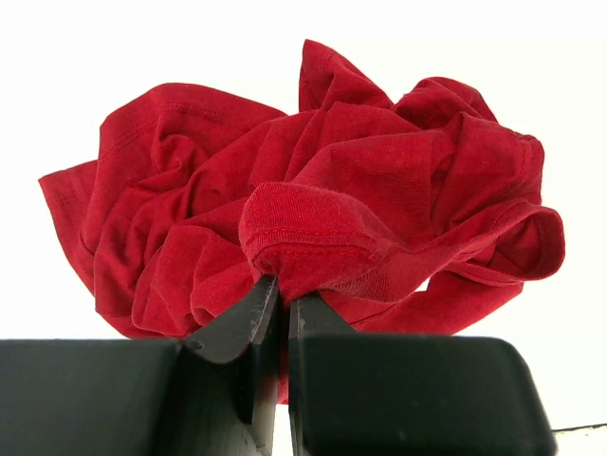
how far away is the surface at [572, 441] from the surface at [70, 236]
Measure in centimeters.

Approximately 47.3 cm.

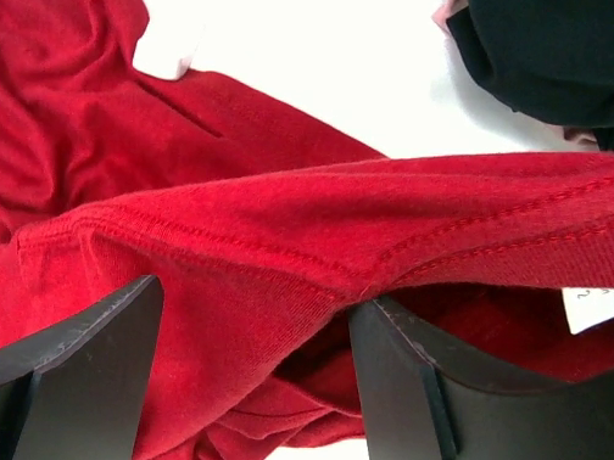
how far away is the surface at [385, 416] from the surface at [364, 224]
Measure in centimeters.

Approximately 4.6 cm.

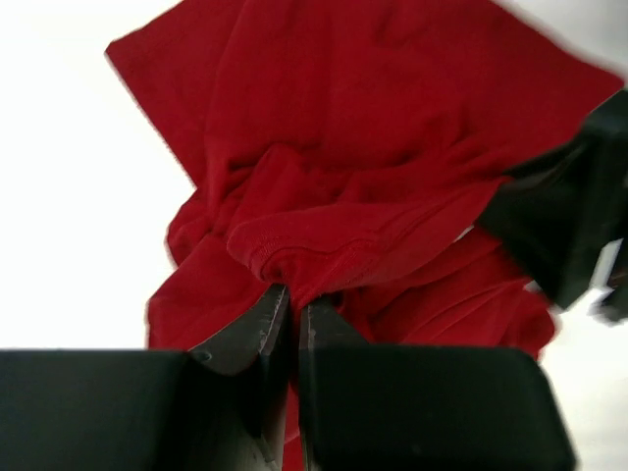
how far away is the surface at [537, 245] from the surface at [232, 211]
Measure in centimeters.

Approximately 17.1 cm.

